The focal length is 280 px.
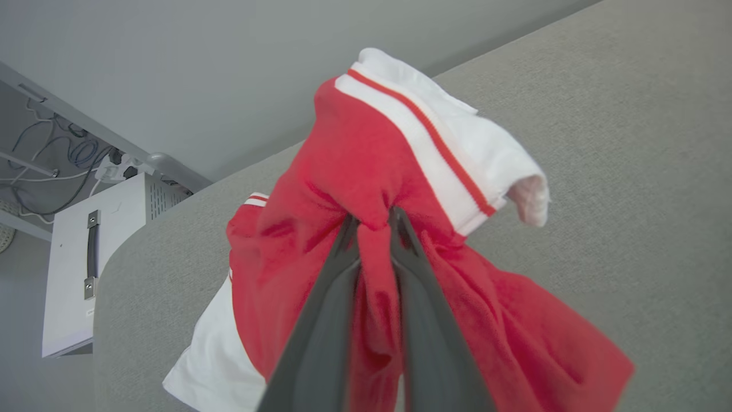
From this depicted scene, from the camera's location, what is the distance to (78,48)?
0.343m

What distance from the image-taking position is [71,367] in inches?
26.59

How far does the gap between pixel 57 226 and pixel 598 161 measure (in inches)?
40.20

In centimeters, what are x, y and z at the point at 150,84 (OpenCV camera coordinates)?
(-33.2, -17.8, 42.1)

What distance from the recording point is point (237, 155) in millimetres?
629

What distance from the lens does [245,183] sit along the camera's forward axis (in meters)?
0.352

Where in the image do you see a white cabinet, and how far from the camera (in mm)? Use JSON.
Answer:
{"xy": [91, 263], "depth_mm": 567}

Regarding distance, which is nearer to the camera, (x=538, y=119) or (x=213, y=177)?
(x=538, y=119)

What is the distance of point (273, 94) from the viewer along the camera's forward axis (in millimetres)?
516

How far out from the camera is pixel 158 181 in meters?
0.677

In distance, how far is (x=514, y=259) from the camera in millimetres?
246

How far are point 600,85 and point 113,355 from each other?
62.5cm

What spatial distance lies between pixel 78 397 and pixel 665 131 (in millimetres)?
1253

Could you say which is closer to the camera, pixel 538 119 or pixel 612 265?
pixel 612 265

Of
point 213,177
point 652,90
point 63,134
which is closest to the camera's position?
point 652,90

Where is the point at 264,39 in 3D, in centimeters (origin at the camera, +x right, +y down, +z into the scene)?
(-15.2, -24.4, 42.0)

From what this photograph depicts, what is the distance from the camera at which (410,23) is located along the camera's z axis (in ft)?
1.569

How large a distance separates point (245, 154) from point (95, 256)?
38.2cm
